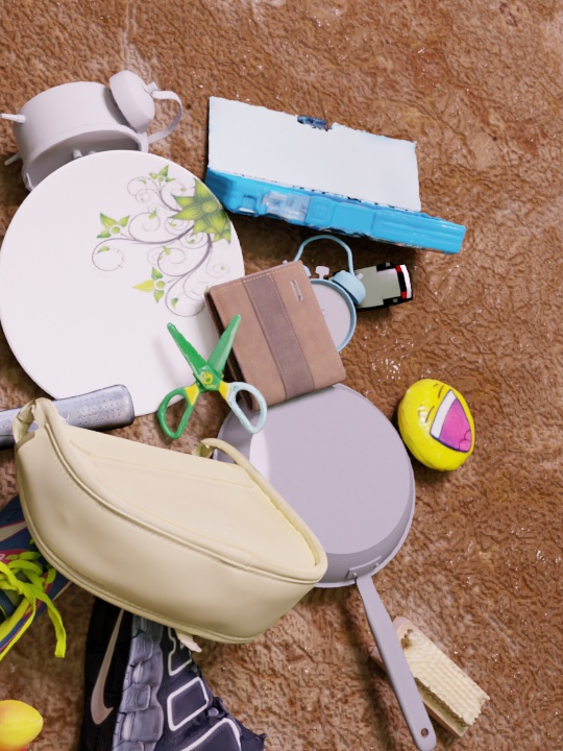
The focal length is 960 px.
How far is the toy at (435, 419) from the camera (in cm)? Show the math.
Edge pixels: (435, 379), (435, 470)
Real span ≈ 8.9 cm
Span in pixels = 470 - 379 = 91 px
Depth = focal length · real span / span in pixels = 960 · 8.9 / 91 = 93.9 cm
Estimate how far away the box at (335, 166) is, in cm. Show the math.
Edge pixels: (205, 171), (464, 226)
Real span ≈ 26.2 cm
Span in pixels = √((464 - 205)² + (226 - 171)²) = 265 px
Depth = focal length · real span / span in pixels = 960 · 26.2 / 265 = 94.9 cm
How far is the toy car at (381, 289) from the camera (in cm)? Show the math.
Edge pixels: (356, 274), (410, 274)
Real span ≈ 5.4 cm
Span in pixels = 410 - 356 = 54 px
Depth = focal length · real span / span in pixels = 960 · 5.4 / 54 = 96.0 cm
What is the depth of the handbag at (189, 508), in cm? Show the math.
Edge pixels: (18, 494), (326, 566)
Real span ≈ 24.4 cm
Span in pixels = √((326 - 18)² + (566 - 494)²) = 316 px
Depth = focal length · real span / span in pixels = 960 · 24.4 / 316 = 74.1 cm
